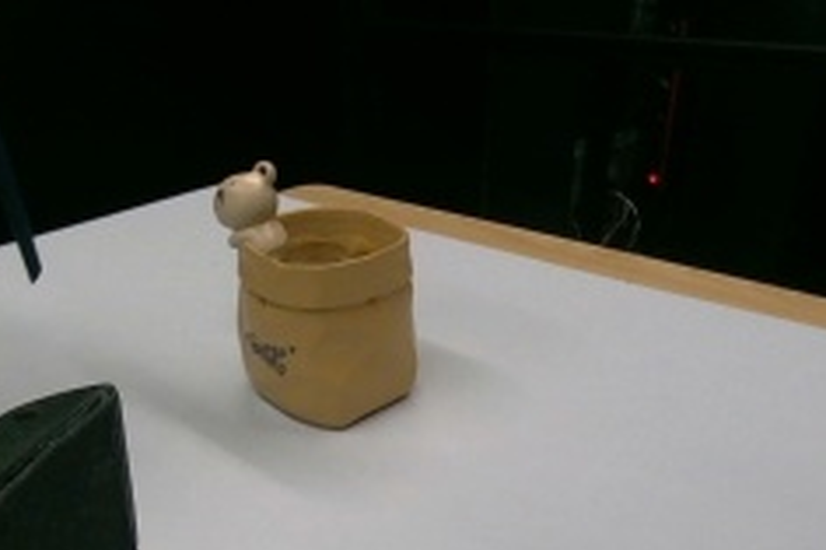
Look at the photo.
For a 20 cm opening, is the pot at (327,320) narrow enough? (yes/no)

yes

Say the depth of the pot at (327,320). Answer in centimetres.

30.7

